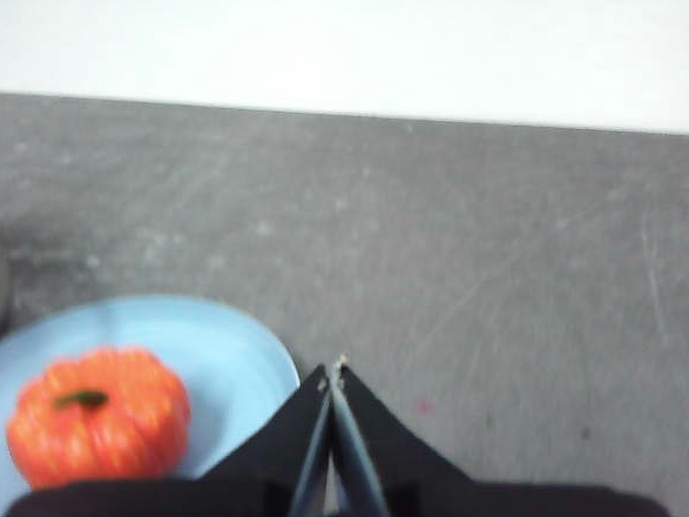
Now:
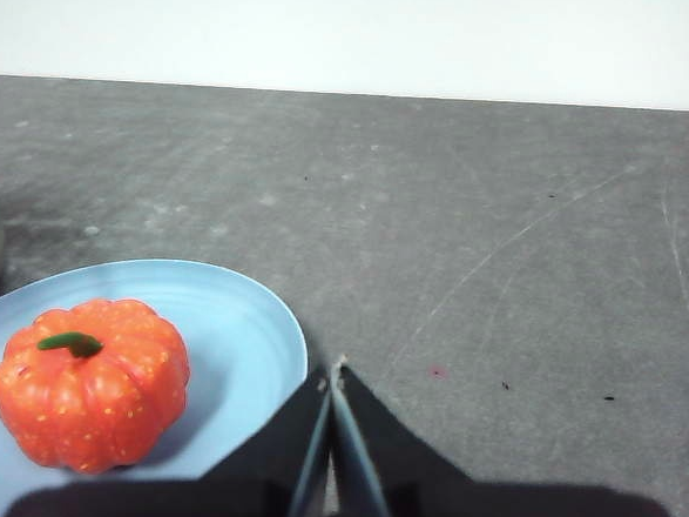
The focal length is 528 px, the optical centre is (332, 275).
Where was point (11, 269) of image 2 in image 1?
[17, 303]
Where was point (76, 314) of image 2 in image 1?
[85, 368]
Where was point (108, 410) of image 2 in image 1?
[116, 459]
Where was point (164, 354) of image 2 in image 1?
[167, 402]
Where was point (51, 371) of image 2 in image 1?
[62, 425]
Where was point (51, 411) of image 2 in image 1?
[63, 462]
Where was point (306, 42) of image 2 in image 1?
[300, 64]
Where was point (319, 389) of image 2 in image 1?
on the gripper
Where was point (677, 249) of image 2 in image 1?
[655, 280]
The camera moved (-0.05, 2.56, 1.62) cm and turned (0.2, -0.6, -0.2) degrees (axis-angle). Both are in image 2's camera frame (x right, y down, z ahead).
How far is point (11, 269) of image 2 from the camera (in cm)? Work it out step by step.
Match in image 1: (17, 303)
Lens distortion: small
With the camera's turn undone = (17, 303) rotated by (-0.2, 0.6, 0.2) degrees = (24, 304)
Shift in y = 304 - 269 = 35 px
Pixels from centre = 304 - 275 = 29 px
Depth = (focal length * move down - pixels from centre * move ahead) / shift = (528 * 2.56 - 29 * 1.62) / 35 = (1351.68 - 46.98) / 35 = 1304.7 / 35 = 37.3 cm
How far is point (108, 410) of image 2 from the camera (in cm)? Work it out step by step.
Match in image 1: (116, 459)
Lens distortion: small
With the camera's turn undone = (116, 459) rotated by (-0.2, 0.6, 0.2) degrees = (122, 460)
Shift in y = 460 - 410 = 50 px
Pixels from centre = 460 - 275 = 185 px
Depth = (focal length * move down - pixels from centre * move ahead) / shift = (528 * 2.56 - 185 * 1.62) / 50 = (1351.68 - 299.7) / 50 = 1051.98 / 50 = 21.0 cm
